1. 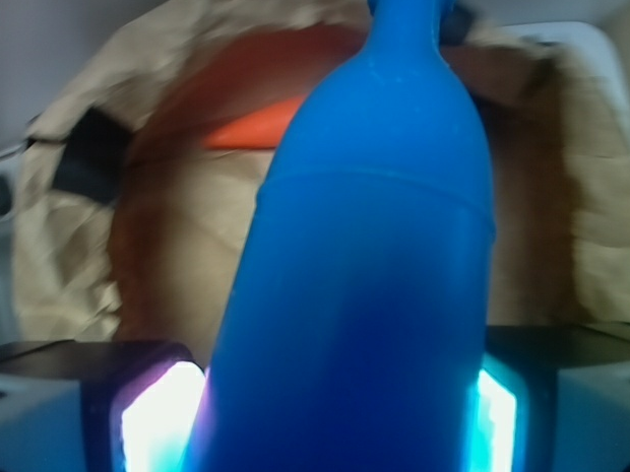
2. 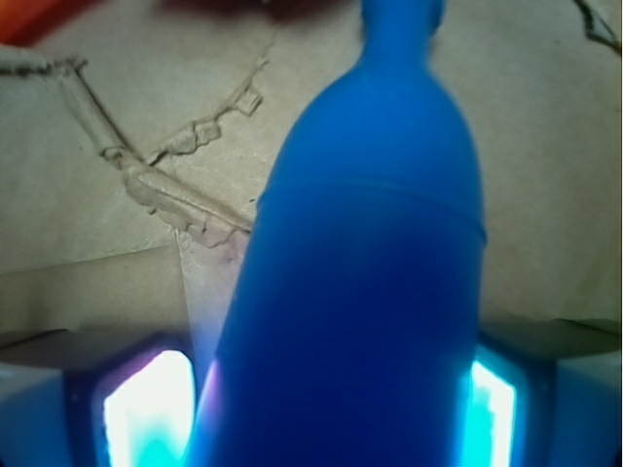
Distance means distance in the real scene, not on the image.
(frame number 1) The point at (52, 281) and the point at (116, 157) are 55 millimeters apart.
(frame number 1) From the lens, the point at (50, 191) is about 119 millimeters away.
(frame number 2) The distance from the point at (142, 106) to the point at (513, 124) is 121 millimeters.
